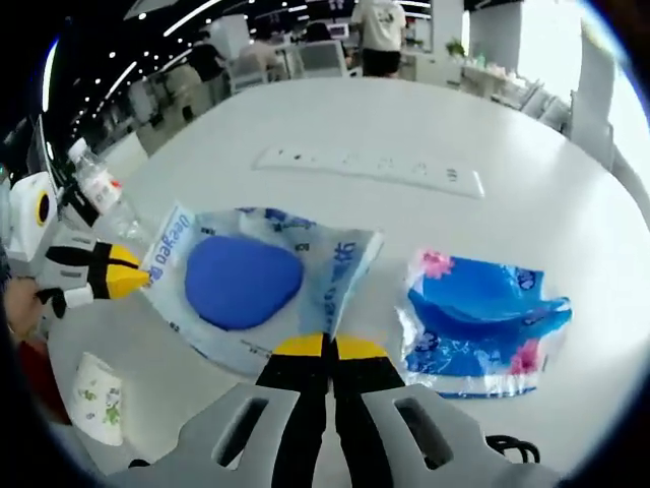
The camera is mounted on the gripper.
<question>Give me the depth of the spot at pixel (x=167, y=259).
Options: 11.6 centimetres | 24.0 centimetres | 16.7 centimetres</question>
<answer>16.7 centimetres</answer>
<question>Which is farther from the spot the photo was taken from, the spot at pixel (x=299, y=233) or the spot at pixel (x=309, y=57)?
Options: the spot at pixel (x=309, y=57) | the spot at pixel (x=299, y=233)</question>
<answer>the spot at pixel (x=309, y=57)</answer>
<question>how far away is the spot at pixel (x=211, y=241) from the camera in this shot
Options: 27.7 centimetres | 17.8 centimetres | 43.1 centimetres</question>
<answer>17.8 centimetres</answer>
